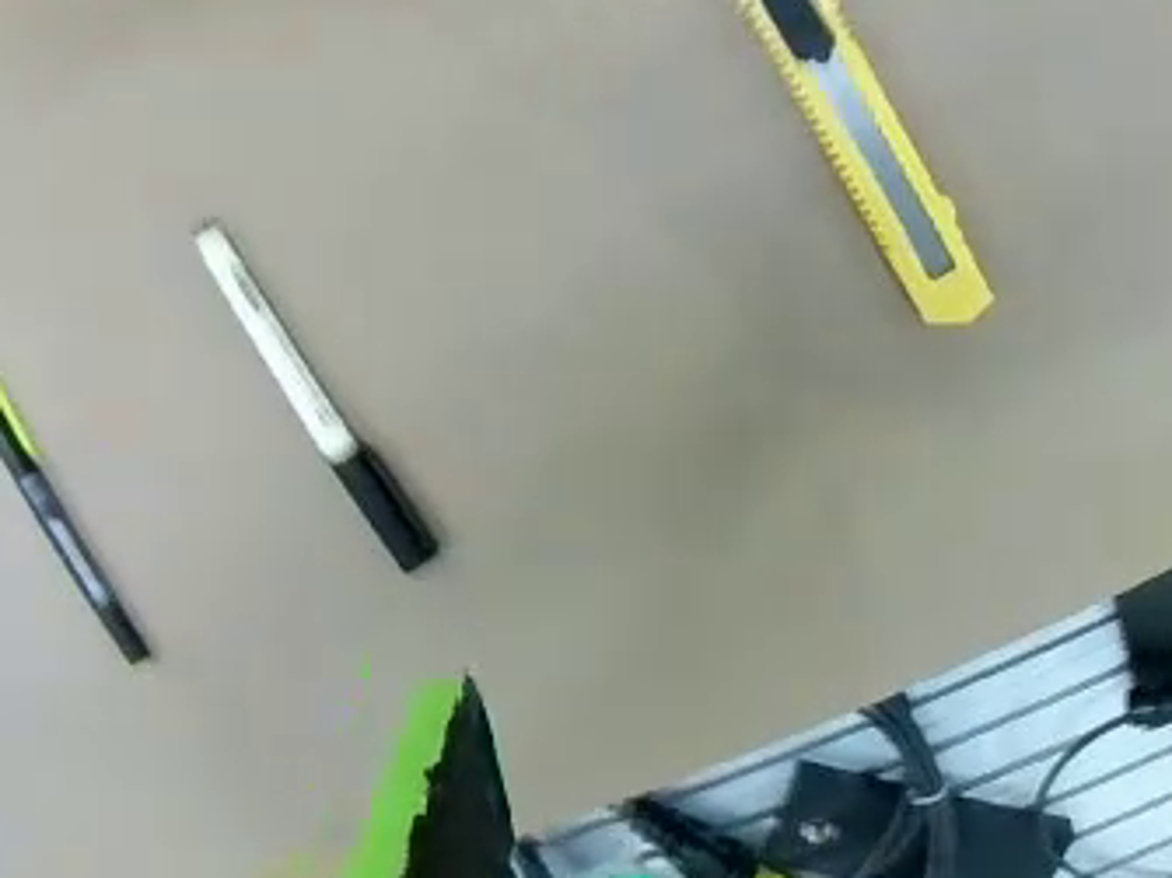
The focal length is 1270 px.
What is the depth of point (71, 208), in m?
0.401
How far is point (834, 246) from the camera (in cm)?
38.7
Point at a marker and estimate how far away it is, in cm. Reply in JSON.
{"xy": [362, 470], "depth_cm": 41.1}
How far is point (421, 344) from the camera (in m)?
0.405
